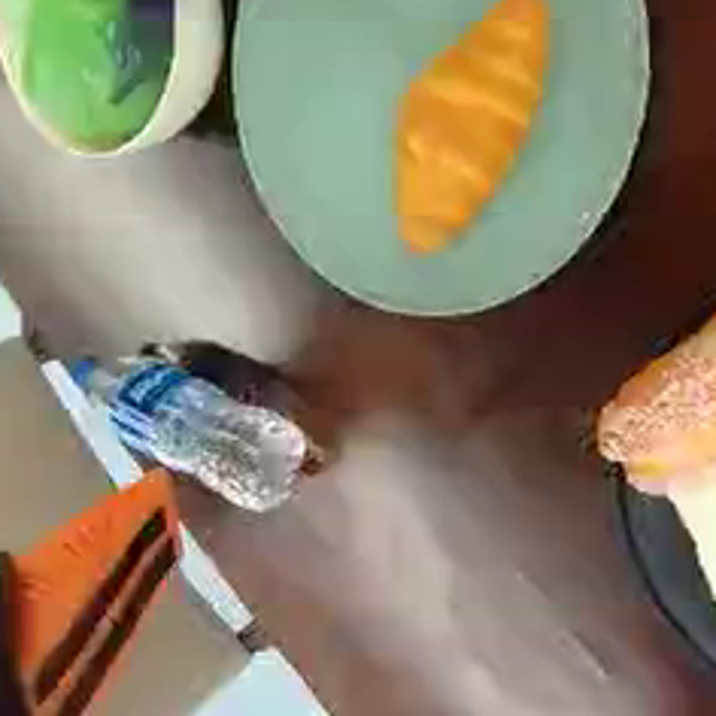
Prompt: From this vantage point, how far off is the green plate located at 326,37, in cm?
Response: About 42.4 cm.

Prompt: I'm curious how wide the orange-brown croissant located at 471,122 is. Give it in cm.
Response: Around 6.6 cm, I'd say.

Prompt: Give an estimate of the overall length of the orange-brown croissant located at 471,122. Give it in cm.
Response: Maybe 13.0 cm.

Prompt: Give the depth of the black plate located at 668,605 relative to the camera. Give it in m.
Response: 0.396 m from the camera.

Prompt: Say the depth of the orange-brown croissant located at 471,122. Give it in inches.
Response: I'd say 14.2 in.

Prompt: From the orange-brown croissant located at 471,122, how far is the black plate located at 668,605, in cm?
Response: 27.4 cm

